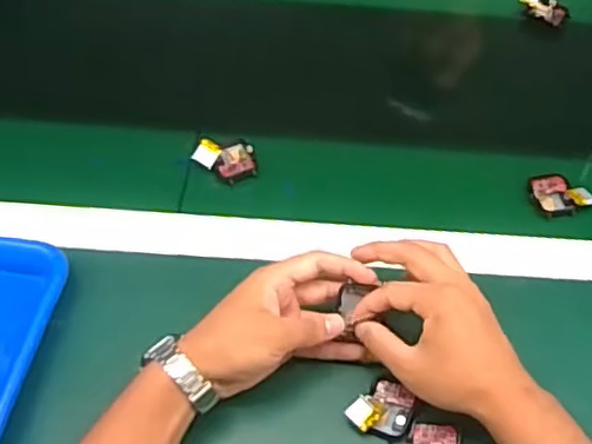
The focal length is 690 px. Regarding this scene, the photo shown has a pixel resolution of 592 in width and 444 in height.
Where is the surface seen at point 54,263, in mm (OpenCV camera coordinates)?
(-175, 34, 552)

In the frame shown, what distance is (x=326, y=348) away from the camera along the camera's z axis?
0.51 m

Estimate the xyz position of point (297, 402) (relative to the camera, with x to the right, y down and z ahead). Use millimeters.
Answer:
(4, 134, 504)

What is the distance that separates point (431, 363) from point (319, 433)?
0.11m

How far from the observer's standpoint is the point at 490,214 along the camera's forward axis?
1.975 feet

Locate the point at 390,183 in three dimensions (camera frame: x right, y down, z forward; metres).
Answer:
(0.091, -0.035, 0.634)

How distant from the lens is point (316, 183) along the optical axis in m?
0.64

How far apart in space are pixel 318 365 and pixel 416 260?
4.48 inches

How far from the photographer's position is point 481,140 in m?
1.31

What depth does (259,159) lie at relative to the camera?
2.088ft

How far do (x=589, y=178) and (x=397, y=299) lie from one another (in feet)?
0.81

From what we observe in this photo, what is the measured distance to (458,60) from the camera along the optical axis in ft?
4.21

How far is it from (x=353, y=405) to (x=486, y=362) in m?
0.11

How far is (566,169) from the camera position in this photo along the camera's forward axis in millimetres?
597

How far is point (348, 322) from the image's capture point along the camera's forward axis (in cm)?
48.3

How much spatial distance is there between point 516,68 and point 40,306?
96.4cm

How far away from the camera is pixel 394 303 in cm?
46.0
